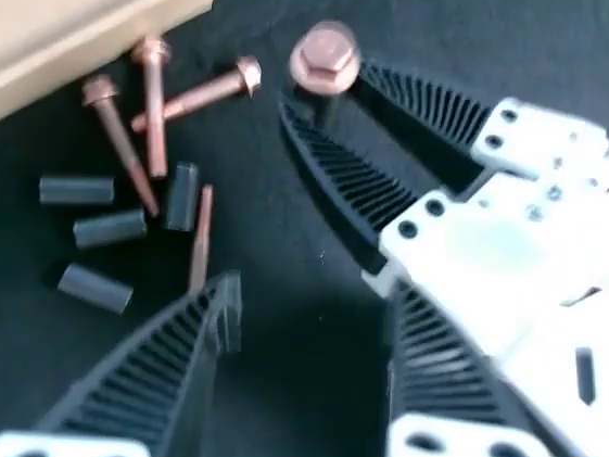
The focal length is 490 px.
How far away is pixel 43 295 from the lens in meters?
0.253

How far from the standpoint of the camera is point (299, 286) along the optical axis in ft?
0.941

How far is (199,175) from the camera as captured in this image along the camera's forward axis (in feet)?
0.909

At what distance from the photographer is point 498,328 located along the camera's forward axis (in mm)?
137

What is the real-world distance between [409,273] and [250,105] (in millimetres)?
177

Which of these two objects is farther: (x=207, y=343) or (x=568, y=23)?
(x=568, y=23)

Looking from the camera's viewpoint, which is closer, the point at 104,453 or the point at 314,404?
the point at 104,453

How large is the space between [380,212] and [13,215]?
198 mm

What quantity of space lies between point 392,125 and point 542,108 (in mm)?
191

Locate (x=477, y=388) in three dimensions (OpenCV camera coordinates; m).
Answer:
(0.031, 0.029, 0.092)

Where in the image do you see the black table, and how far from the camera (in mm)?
[8, 340], 248 mm

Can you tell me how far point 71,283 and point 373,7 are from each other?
0.243 meters

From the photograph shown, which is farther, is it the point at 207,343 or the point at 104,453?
the point at 207,343

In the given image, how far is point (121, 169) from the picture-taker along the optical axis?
10.48 inches

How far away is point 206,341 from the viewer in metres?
0.114

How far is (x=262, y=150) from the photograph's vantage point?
0.288m

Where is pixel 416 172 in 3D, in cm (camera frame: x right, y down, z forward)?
(6.9, -3.5, 30.9)

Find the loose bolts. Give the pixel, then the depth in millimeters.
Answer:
[154, 100], 260 millimeters

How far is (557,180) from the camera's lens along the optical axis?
161 mm
